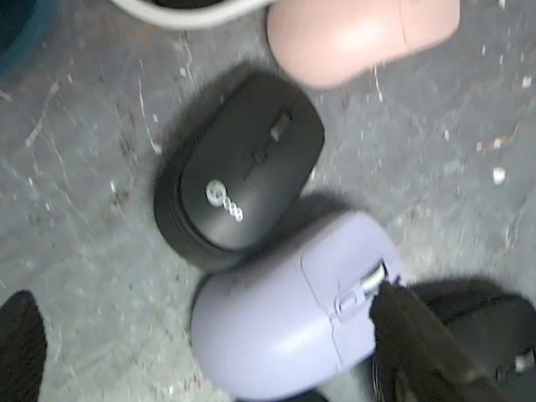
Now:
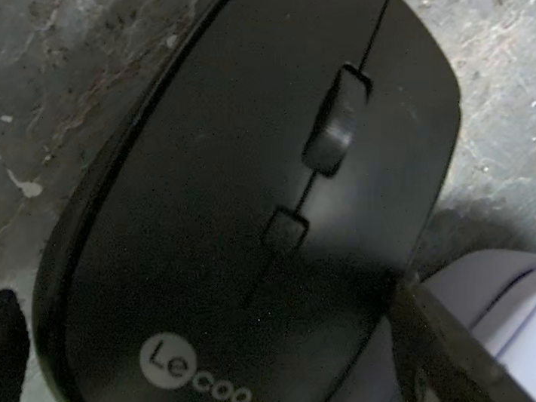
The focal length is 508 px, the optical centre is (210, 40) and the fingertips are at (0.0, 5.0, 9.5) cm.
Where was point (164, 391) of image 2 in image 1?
[214, 206]
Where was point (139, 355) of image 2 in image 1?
[206, 189]
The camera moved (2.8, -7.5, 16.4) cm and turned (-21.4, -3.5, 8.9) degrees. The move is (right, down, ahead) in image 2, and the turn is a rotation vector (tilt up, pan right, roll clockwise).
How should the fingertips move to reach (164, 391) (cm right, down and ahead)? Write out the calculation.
In image 1: (214, 206)
Lens distortion: small
Without the rotation = (214, 206) rotated by (21.4, 3.5, -8.9) degrees = (254, 7)
Shift in y = 7 - 391 = -384 px
Pixels from centre = 7 - 40 = -33 px
Depth = (focal length * move down - pixels from centre * move ahead) / shift = (508 * (-7.5) - (-33) * 16.4) / (-384) = (-3810 - (-541.2)) / (-384) = -3268.8 / (-384) = 8.5 cm
Right of the camera: about -0.8 cm
Down from the camera: about 5.5 cm
Offset = (right, down, depth) - fingertips = (-0.8, 5.5, 8.5) - (0.0, 5.0, 9.5) = (-0.8, 0.5, -1.0) cm
Would closing now pinch that exact spot? yes
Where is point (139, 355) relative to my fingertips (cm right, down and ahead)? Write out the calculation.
In image 1: (206, 189)
Lens distortion: small
Without the rotation = (206, 189) rotated by (21.4, 3.5, -8.9) degrees = (245, -8)
Shift in y = -8 - 355 = -363 px
Pixels from centre = -8 - 40 = -48 px
Depth = (focal length * move down - pixels from centre * move ahead) / shift = (508 * (-7.5) - (-48) * 16.4) / (-363) = (-3810 - (-787.2)) / (-363) = -3022.8 / (-363) = 8.3 cm
Right of the camera: about -1.2 cm
Down from the camera: about 4.9 cm
Offset = (right, down, depth) - fingertips = (-1.2, 4.9, 8.3) - (0.0, 5.0, 9.5) = (-1.2, -0.1, -1.2) cm
Would closing now pinch that exact spot? yes
